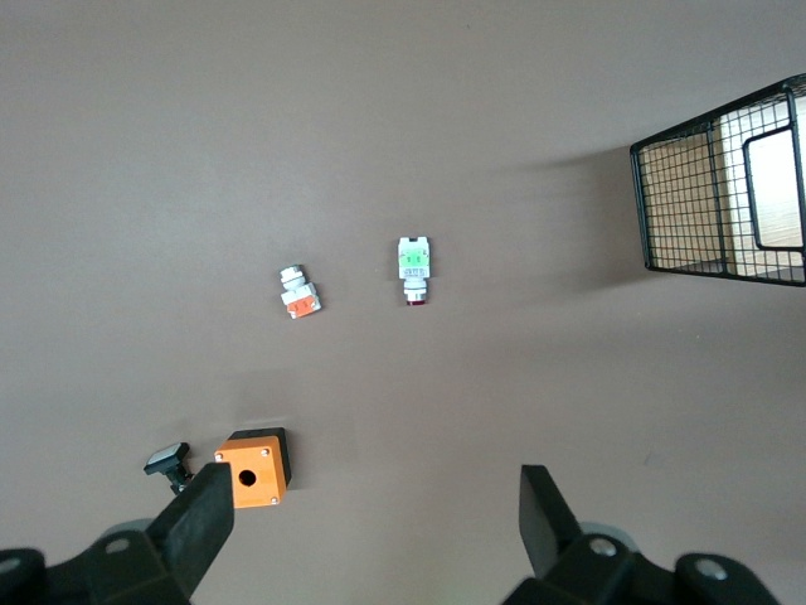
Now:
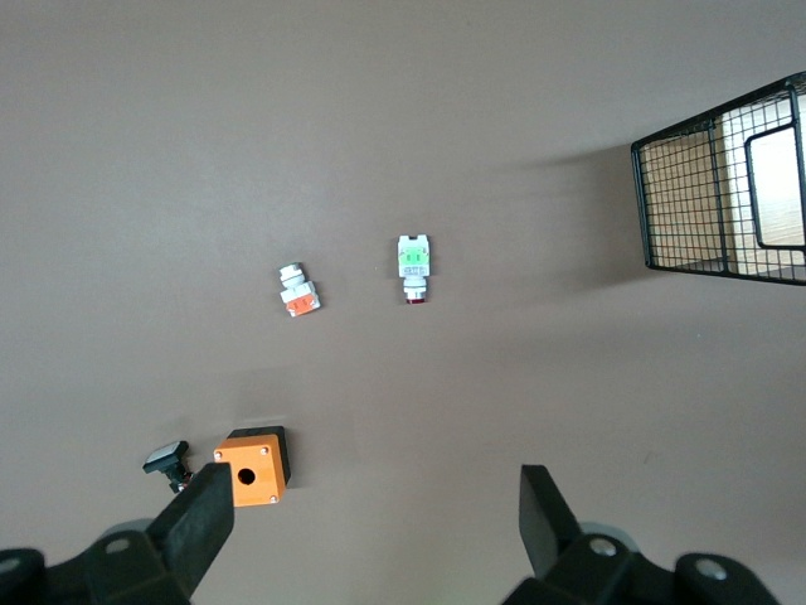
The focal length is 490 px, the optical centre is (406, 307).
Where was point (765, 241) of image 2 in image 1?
[763, 242]
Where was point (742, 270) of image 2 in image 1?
[741, 271]
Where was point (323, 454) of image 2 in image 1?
[323, 455]
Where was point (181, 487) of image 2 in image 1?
[182, 488]
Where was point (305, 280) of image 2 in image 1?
[305, 282]
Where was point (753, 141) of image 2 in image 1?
[751, 143]
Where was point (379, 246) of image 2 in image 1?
[380, 248]
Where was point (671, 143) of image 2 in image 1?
[670, 145]
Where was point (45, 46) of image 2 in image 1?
[48, 49]
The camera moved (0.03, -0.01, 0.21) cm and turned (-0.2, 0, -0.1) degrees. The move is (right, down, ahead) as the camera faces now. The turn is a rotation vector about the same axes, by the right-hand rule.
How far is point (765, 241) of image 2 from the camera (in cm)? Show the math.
Match in image 1: (763, 242)
Lens distortion: small
Corrected for the turn = (763, 242) rotated by (0.2, 0, 0.1) degrees = (763, 241)
Parallax in x = 763 − 765 = -2 px, too small to triangulate
Depth by eye ≈ 41.8 cm
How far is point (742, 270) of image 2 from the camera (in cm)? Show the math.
Match in image 1: (741, 271)
Lens distortion: small
Corrected for the turn = (741, 271) rotated by (0.2, 0, 0.1) degrees = (741, 270)
Parallax in x = 741 − 742 = -1 px, too small to triangulate
Depth by eye ≈ 45.7 cm
